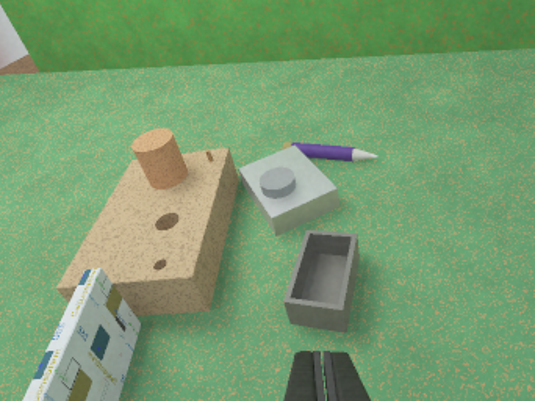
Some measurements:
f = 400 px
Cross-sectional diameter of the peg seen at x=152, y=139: 0.04 meters
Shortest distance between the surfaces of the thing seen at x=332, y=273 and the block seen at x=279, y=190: 0.04 meters
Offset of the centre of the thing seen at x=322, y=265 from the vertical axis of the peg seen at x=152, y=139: 0.21 meters
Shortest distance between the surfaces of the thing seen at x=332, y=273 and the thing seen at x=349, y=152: 0.14 meters
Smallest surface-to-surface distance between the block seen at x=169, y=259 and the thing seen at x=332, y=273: 0.07 meters
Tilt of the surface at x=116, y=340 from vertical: 0°
